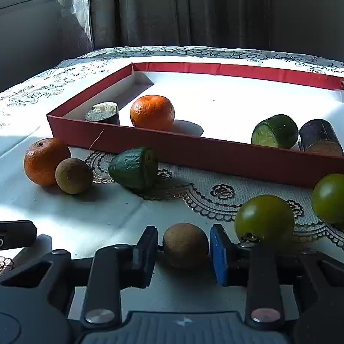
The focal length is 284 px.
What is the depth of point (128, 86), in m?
0.41
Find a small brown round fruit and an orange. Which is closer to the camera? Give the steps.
Small brown round fruit: pixel (186, 244), depth ≈ 14.8 cm
Orange: pixel (151, 113), depth ≈ 26.6 cm
Depths: 14.8 < 26.6
Closer: small brown round fruit
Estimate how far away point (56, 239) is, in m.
0.18
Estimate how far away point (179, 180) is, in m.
0.23
